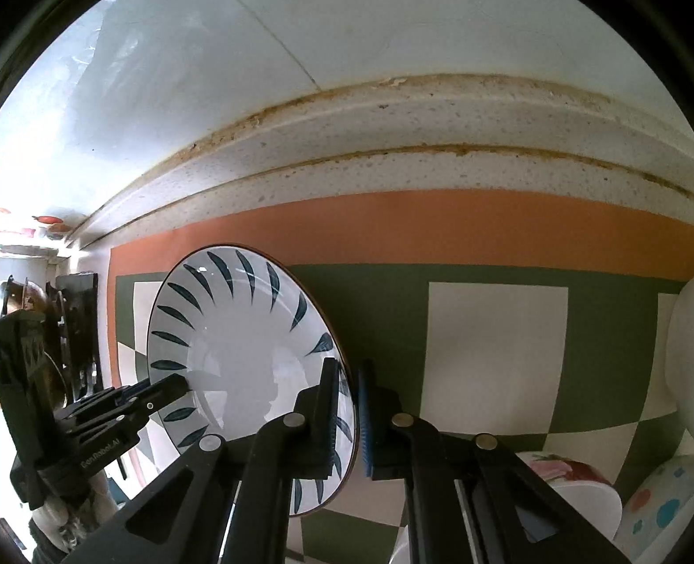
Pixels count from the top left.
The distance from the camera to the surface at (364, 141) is 118 mm.
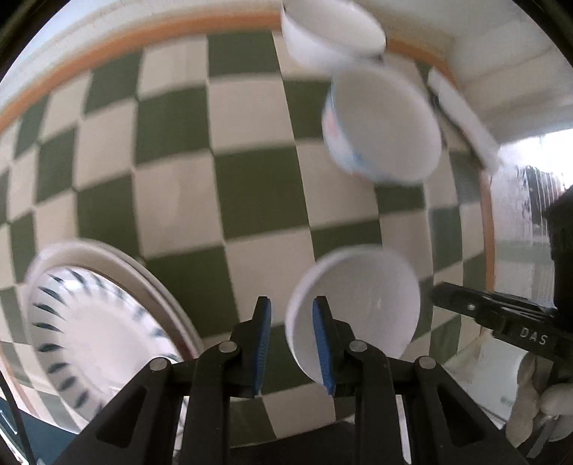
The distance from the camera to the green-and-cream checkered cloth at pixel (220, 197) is 191 mm.
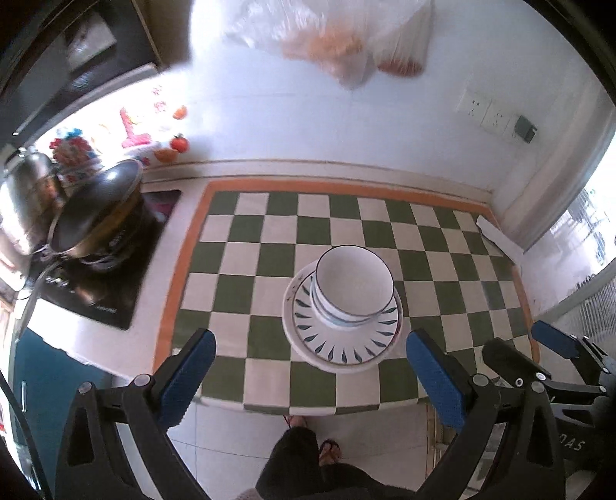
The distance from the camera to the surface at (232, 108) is 450 mm.
